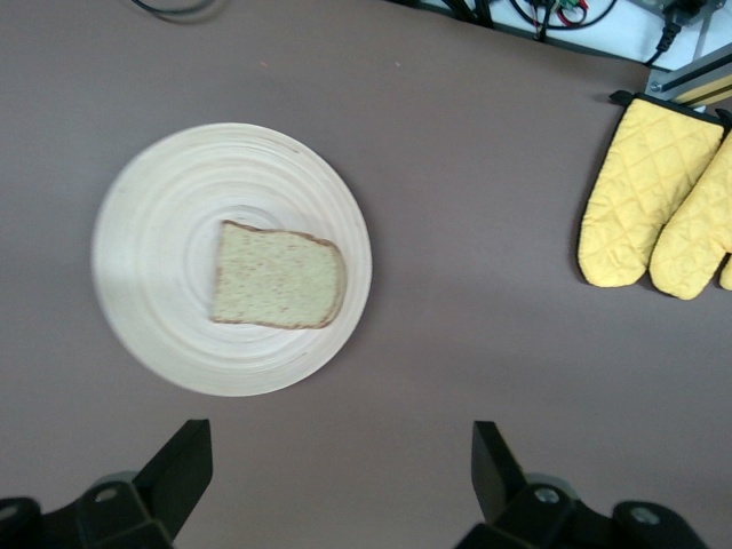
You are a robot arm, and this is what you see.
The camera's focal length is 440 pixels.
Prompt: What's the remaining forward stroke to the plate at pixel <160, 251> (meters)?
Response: 0.347

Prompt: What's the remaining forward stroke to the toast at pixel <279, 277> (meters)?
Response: 0.339

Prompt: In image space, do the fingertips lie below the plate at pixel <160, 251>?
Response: yes

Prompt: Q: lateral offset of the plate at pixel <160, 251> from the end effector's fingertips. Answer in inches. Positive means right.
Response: -9.0

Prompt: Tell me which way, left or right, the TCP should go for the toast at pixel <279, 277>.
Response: left

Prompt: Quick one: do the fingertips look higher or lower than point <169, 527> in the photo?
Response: higher

